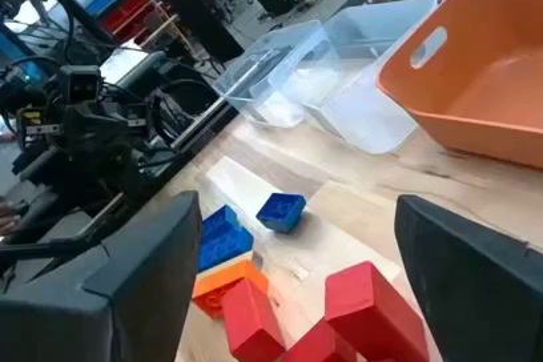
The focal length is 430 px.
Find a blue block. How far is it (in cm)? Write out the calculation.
Pixel: (280, 213)
Opposite edges: (272, 229), (289, 195)
Span in the image = √((289 - 272)² + (229 - 195)²) = 38 px
Physical span ≈ 3.7 cm
Depth = focal length × physical span / span in the image = 430 × 3.7 / 38 = 41.9 cm
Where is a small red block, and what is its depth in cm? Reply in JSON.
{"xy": [322, 352], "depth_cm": 26.7}
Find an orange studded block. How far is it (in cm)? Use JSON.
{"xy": [212, 285], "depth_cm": 37.5}
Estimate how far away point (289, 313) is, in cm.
33.5
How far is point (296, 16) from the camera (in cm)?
464.1
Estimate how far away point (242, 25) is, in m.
4.855
